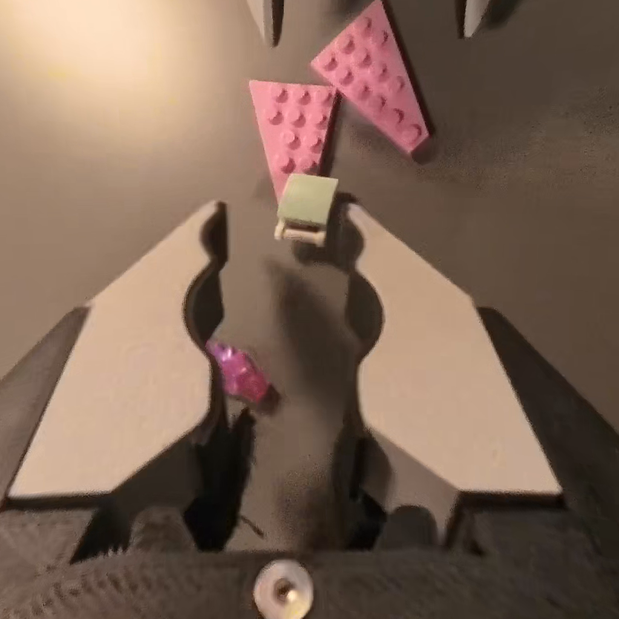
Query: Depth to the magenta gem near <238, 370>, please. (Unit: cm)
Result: The depth is 15.1 cm.
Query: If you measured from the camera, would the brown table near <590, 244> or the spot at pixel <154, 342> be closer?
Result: That's the spot at pixel <154, 342>.
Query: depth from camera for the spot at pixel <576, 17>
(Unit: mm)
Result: 143 mm.
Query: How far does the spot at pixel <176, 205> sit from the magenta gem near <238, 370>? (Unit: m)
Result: The distance is about 0.063 m.
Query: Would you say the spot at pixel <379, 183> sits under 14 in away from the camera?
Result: Yes
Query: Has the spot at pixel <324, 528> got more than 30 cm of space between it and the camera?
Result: No
